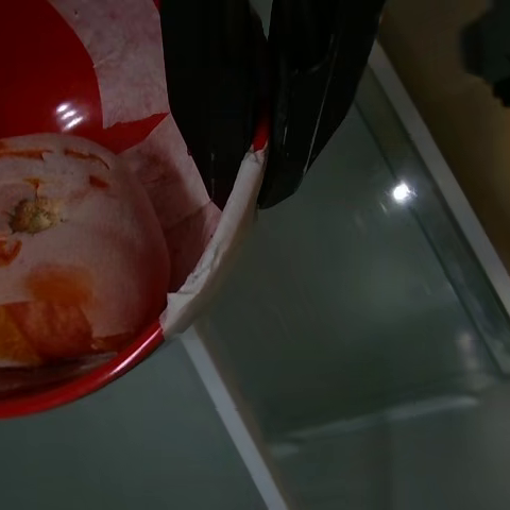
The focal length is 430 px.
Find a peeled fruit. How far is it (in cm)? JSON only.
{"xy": [40, 257], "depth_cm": 9.7}
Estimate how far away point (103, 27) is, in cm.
14.1
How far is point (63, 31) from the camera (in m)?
0.144
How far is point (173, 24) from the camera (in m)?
0.062
